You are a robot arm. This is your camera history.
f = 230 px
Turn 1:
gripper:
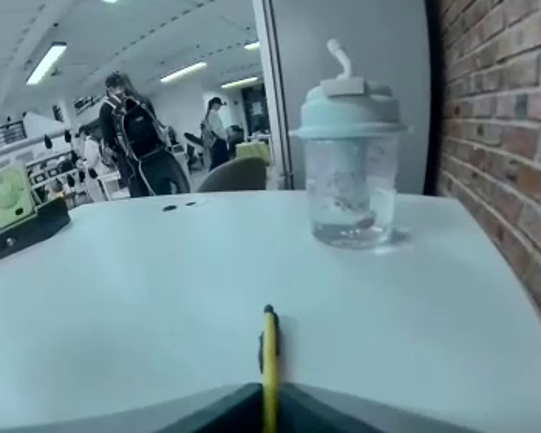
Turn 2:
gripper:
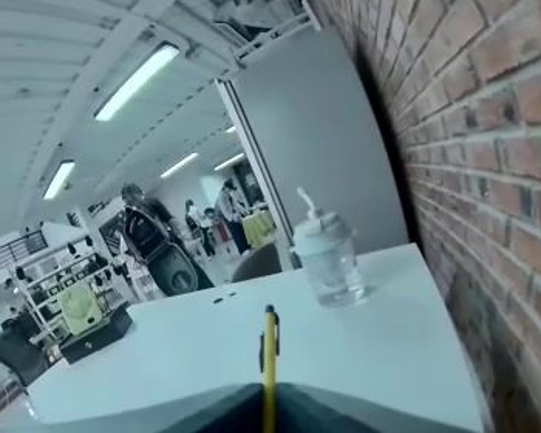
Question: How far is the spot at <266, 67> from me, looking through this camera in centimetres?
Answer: 95.0

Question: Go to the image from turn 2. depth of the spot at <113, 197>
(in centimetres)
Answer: 439.5

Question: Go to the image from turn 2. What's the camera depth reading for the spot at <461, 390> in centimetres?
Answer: 13.7

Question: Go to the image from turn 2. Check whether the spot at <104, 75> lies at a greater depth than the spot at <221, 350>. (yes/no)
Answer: yes

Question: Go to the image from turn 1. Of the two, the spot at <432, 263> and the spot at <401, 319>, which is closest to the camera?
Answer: spot at <401, 319>

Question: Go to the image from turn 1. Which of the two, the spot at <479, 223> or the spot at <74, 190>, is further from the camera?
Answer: spot at <74, 190>

